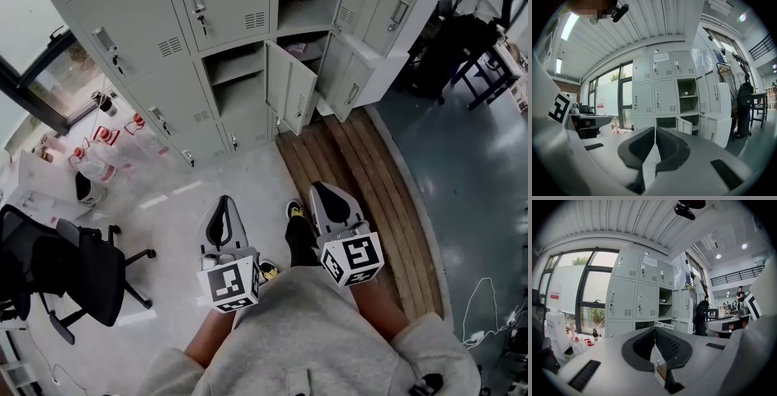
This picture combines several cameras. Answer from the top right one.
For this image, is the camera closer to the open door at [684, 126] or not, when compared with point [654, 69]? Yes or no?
Yes
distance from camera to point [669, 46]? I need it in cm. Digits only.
121.2
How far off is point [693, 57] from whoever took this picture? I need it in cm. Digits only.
68.3
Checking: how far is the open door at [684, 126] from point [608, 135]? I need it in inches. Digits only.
66.1
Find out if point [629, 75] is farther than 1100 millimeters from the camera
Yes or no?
Yes
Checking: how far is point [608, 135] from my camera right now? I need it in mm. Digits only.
1041
